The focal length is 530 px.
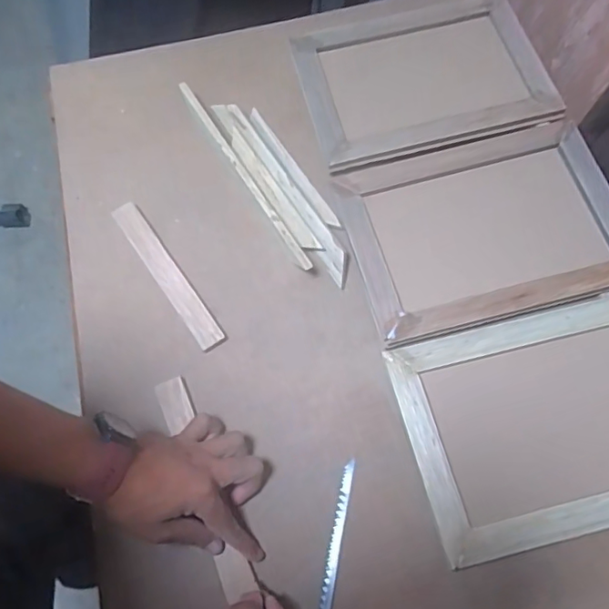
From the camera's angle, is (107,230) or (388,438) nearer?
(388,438)

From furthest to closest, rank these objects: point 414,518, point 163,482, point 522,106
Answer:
point 522,106, point 414,518, point 163,482

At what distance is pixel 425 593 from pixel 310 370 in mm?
236

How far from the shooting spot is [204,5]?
39.18 inches

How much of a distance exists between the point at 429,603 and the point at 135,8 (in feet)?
3.544

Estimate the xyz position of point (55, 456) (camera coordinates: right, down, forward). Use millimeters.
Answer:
(-185, 113, 397)

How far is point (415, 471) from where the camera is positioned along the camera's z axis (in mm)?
531

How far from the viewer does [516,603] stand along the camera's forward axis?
1.610 feet

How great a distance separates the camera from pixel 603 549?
0.503 metres

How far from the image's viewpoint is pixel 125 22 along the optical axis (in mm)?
1042

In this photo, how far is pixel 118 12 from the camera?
1.020 meters

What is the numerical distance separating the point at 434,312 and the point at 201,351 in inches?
9.82

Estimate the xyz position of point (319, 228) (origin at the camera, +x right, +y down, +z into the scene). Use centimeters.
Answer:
(1.7, -8.6, 60.9)

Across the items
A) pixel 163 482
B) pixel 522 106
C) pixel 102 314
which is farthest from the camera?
pixel 522 106

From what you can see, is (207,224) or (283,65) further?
(283,65)

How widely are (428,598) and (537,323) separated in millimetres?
290

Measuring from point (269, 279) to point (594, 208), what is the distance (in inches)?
14.31

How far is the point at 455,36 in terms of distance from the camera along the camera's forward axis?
27.97 inches

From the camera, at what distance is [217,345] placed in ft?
1.877

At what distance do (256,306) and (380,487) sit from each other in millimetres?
230

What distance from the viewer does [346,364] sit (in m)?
0.563

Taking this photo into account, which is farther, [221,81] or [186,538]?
[221,81]

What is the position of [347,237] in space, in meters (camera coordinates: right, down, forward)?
(0.049, -0.077, 0.615)
